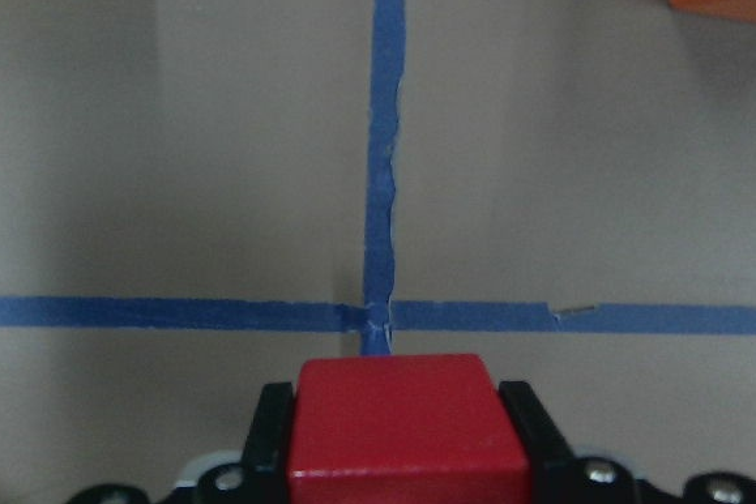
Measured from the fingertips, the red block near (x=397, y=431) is 3.4 cm away.
